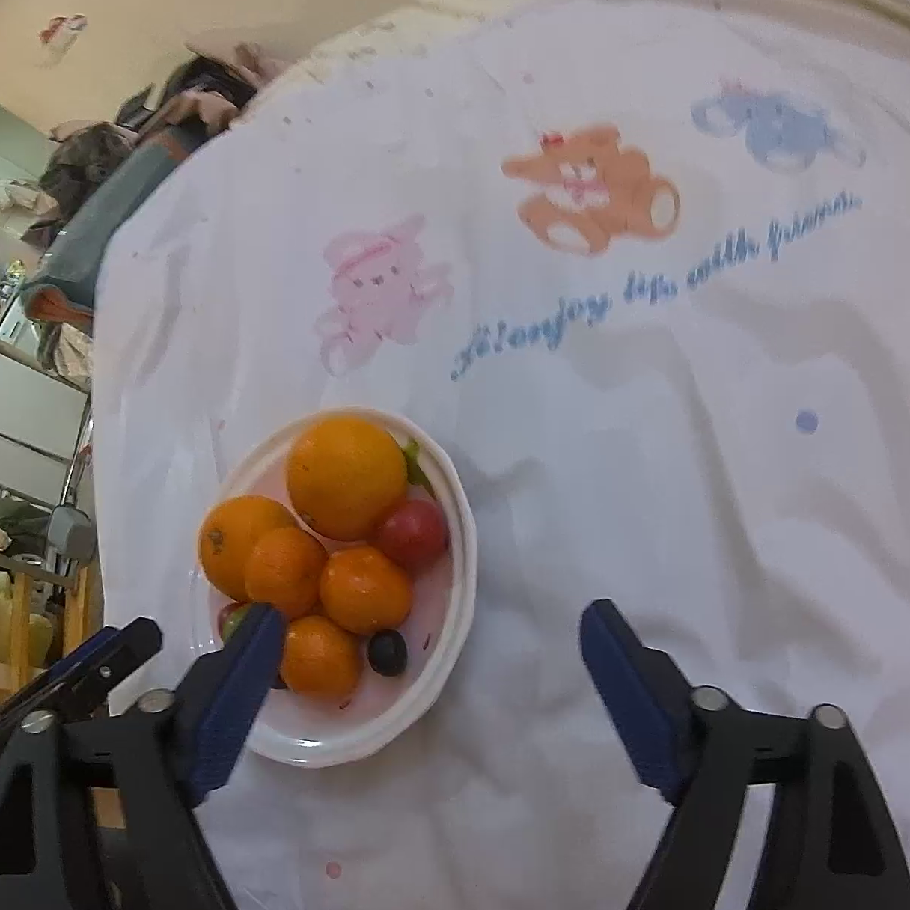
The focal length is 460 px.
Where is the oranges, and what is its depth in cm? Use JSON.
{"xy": [346, 475], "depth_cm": 20.3}
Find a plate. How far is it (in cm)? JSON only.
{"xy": [462, 580], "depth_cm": 19.1}
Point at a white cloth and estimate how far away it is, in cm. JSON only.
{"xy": [713, 475], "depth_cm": 16.0}
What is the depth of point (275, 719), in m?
0.217
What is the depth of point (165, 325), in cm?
41.3
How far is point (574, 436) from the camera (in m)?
0.197
